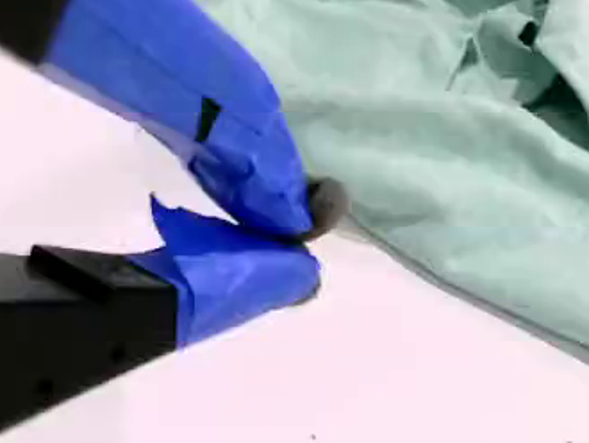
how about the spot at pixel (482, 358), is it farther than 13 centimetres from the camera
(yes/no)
yes
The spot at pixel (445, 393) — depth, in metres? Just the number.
0.169
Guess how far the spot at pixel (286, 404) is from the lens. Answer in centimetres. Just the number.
16.8
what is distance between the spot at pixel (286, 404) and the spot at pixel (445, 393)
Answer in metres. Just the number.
0.036
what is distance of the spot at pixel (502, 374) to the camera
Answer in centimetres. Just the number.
17.3
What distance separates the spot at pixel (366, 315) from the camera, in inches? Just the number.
7.4
